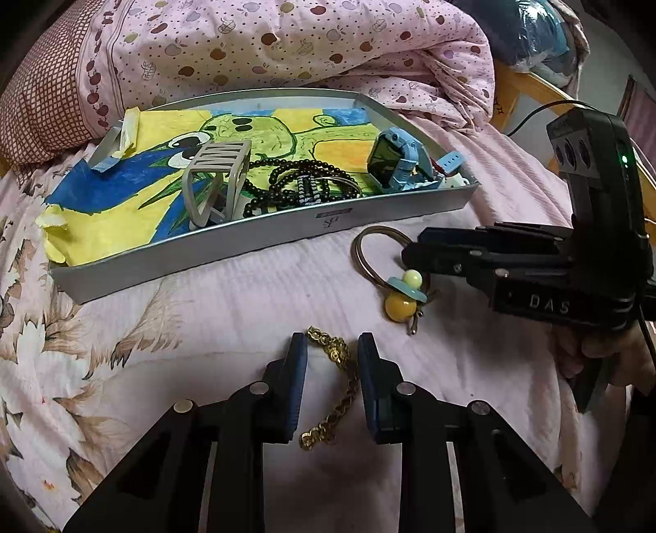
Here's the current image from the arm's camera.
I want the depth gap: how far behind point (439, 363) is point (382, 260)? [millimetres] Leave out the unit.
33
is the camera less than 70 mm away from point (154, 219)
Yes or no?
No
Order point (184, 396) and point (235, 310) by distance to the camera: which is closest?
point (184, 396)
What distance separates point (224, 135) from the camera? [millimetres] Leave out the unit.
227
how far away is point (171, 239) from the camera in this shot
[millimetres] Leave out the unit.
105
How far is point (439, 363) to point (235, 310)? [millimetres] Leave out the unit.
112
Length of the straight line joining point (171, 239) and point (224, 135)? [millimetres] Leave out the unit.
186
